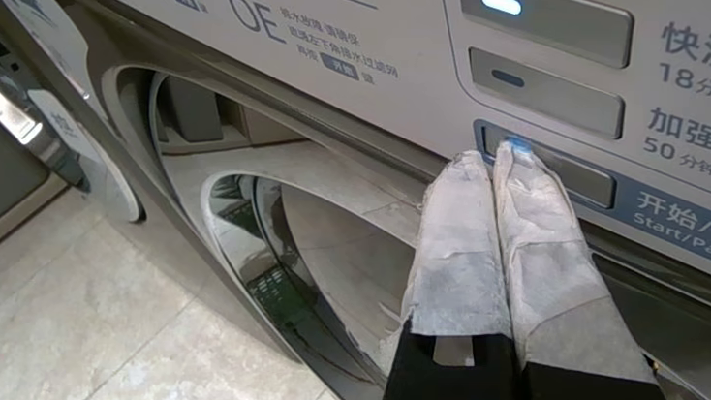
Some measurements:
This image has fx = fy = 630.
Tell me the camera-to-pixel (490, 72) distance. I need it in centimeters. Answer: 10.9 cm
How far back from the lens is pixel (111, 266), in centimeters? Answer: 136.9 cm
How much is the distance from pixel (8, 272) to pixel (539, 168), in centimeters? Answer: 154.1 cm
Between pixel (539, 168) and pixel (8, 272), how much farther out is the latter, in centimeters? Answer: 132.8 cm
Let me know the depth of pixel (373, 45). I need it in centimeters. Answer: 12.3 cm
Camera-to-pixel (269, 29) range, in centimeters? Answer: 14.5 cm
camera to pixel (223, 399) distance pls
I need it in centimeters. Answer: 111.1 cm
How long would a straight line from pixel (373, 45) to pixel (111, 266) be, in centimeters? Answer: 135.3 cm
